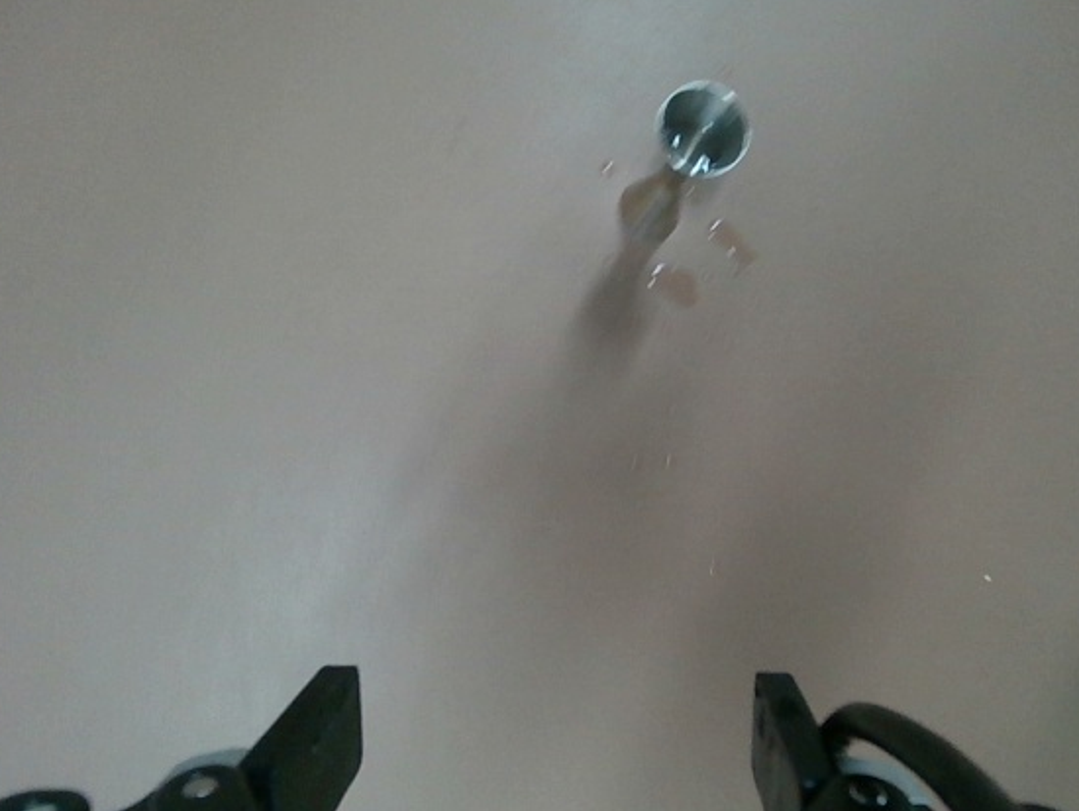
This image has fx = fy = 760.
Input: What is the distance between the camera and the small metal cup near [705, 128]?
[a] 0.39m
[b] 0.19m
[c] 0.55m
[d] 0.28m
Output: a
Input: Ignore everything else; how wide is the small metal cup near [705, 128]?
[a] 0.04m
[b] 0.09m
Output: a
